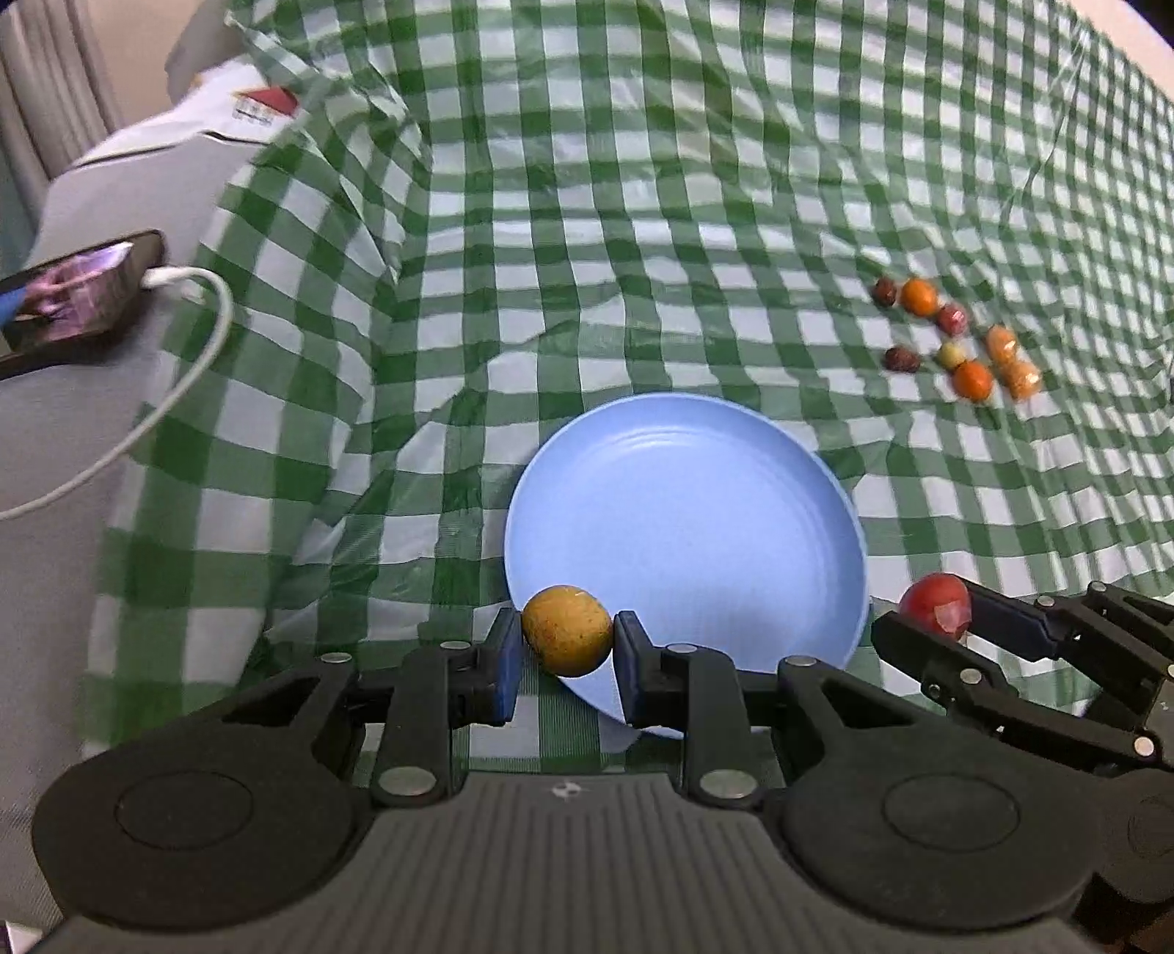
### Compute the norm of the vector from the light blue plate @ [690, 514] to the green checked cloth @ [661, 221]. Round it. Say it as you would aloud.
thirty centimetres

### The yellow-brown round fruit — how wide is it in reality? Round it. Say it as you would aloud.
two centimetres

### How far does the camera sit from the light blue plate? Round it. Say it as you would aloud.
thirty-one centimetres

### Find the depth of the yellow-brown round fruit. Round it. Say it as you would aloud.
thirteen centimetres

